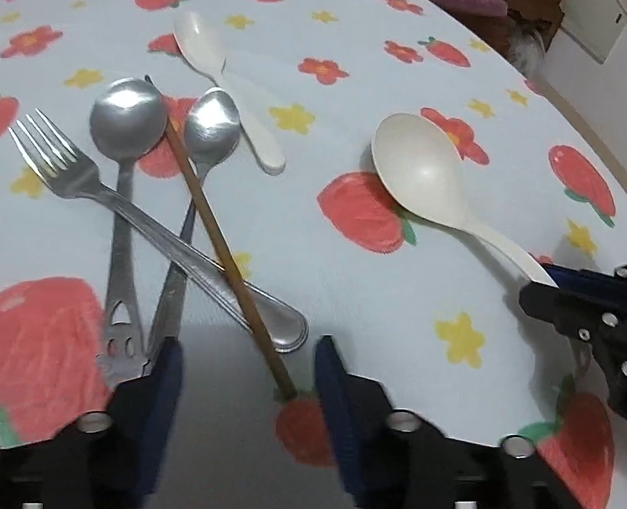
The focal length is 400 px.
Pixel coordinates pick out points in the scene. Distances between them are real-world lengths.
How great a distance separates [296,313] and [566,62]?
5.902 ft

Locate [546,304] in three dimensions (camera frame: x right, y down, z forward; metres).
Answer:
(0.108, 0.023, 0.158)

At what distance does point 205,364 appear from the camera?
0.139 m

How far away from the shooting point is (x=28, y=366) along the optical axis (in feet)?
0.388

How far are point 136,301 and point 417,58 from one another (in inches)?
11.58

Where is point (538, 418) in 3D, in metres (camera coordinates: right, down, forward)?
(0.110, 0.077, 0.155)

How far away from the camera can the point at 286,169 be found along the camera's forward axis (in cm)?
19.9

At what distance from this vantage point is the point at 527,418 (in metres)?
0.154

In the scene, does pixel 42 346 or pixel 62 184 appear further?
pixel 62 184

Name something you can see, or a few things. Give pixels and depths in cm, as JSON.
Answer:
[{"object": "metal fork", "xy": [147, 222], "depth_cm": 16.0}, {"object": "small white spoon", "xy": [214, 71], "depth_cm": 23.3}, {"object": "brown chopstick", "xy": [224, 254], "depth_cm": 16.0}]

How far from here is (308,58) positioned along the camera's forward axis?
0.265m

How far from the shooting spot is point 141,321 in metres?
0.140

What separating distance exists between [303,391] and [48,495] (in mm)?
103

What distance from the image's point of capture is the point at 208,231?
166mm

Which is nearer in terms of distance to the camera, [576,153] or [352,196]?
[352,196]

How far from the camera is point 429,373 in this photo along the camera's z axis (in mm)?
157

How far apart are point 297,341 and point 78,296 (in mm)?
91

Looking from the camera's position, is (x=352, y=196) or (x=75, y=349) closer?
(x=75, y=349)
